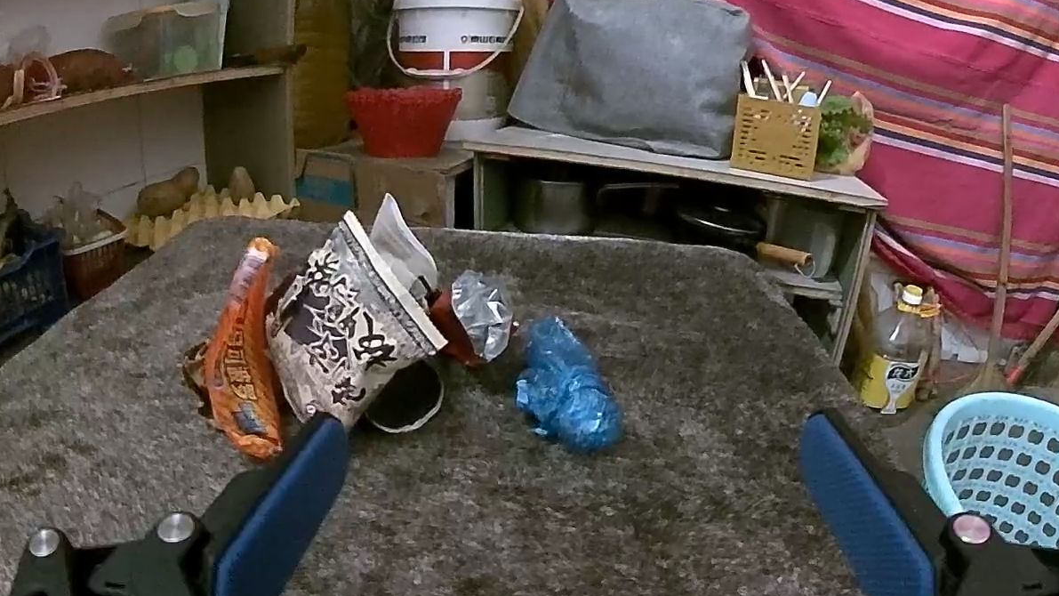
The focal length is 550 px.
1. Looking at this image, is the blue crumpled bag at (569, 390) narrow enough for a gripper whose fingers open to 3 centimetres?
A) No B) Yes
A) No
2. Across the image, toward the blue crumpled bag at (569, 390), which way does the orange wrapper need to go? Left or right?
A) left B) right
B) right
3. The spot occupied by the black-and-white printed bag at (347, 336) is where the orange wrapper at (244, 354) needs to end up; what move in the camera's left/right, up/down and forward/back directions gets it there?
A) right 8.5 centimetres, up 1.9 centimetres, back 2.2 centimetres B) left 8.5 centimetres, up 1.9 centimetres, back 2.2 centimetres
A) right 8.5 centimetres, up 1.9 centimetres, back 2.2 centimetres
